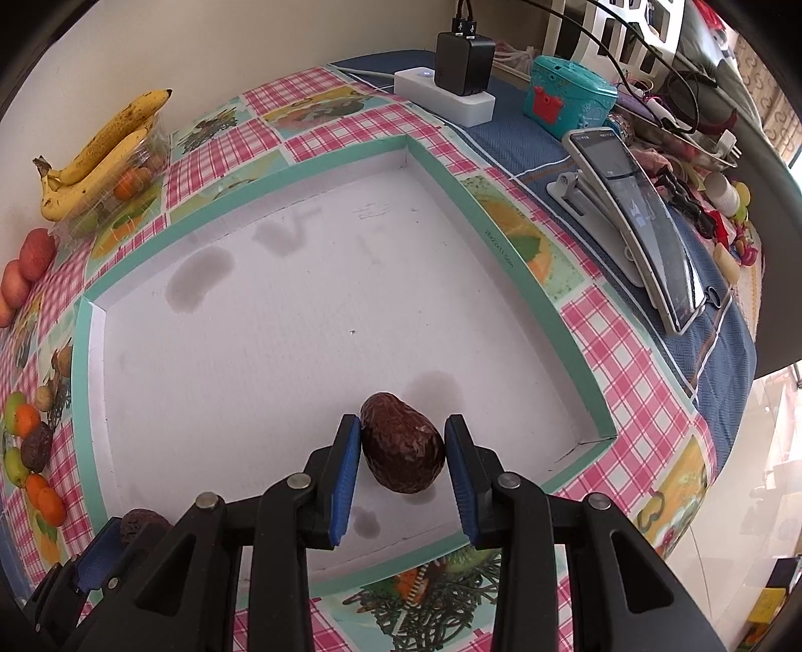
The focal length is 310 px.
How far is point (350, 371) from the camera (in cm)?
15.0
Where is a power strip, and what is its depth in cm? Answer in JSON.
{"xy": [416, 82], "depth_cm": 23.2}
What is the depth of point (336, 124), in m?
0.223
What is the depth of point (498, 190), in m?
0.200
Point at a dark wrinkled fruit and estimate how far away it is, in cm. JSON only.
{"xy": [402, 447], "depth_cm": 10.5}
